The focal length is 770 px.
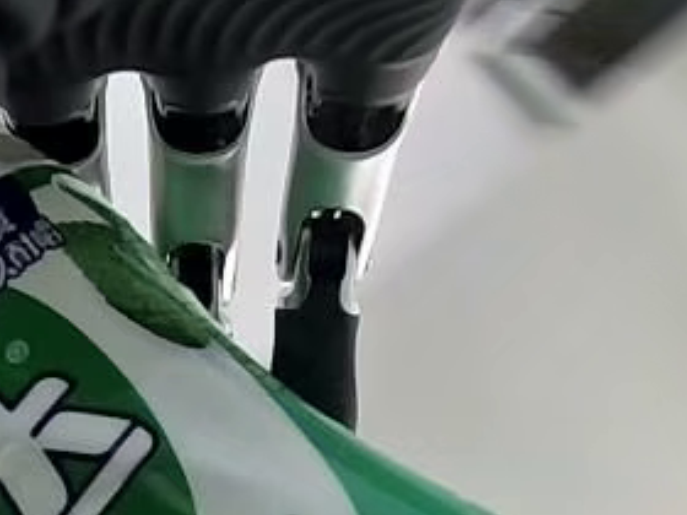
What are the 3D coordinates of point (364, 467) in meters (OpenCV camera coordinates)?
(0.003, 0.023, 0.085)

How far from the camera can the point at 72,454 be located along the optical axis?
75 millimetres

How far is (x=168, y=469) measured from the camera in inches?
3.02

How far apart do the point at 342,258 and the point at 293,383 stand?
0.025 metres

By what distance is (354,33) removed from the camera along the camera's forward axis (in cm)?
8.9

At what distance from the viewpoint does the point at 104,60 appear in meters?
0.084

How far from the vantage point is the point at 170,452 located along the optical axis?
0.253 feet

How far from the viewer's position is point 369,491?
0.271 ft

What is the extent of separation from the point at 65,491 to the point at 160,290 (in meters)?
0.025

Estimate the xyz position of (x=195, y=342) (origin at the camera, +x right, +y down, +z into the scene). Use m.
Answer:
(-0.016, 0.009, 0.084)

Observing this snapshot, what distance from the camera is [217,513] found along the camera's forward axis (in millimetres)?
76

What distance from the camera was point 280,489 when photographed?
79 mm

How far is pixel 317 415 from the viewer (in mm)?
88

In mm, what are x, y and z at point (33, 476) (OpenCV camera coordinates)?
(-32, 23, 74)
